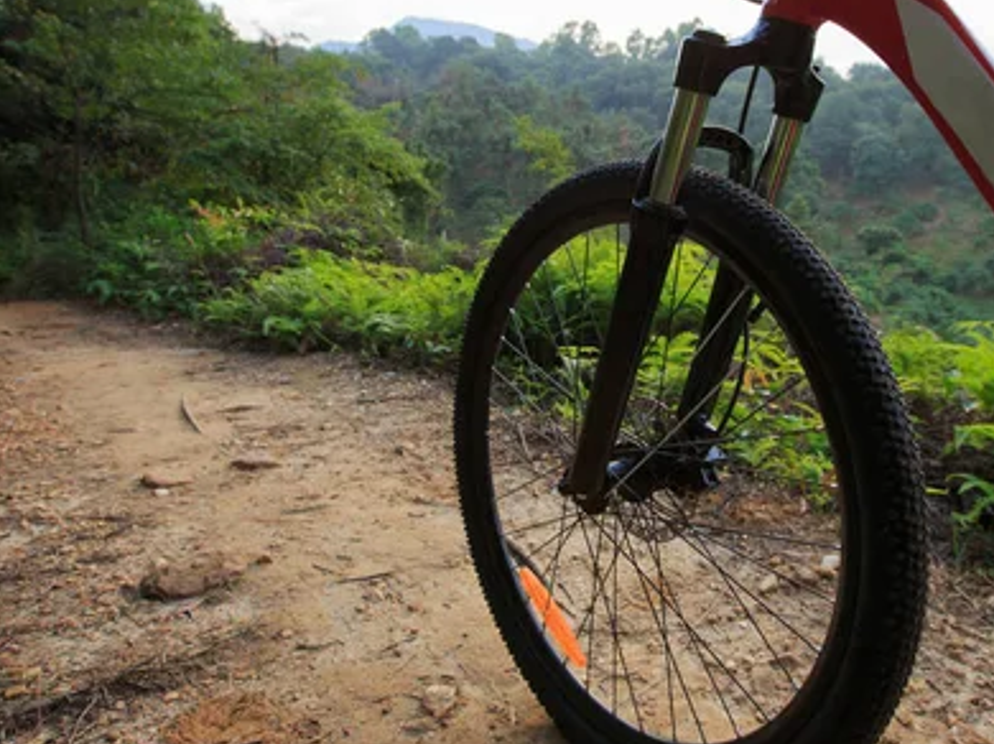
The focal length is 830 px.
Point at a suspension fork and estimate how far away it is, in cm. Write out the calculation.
Pixel: (669, 228)
Endpoints: (582, 508), (770, 19)
Size in pixels = sqrt((770 - 582)^2 + (508 - 19)^2) = 524 px
Physical size: about 45.1 cm
Distance = focal length * physical size / size in pixels = 830 * 45.1 / 524 = 71.4 cm
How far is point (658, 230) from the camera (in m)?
0.686
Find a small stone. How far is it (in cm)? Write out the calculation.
Pixel: (187, 579)
Endpoints: (141, 587), (235, 569)
Size in pixels = sqrt((235 - 141)^2 + (587 - 569)^2) = 96 px
Physical size: about 12.0 cm
Distance = focal length * physical size / size in pixels = 830 * 12.0 / 96 = 103.8 cm
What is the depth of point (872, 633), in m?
0.563
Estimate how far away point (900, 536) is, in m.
0.563
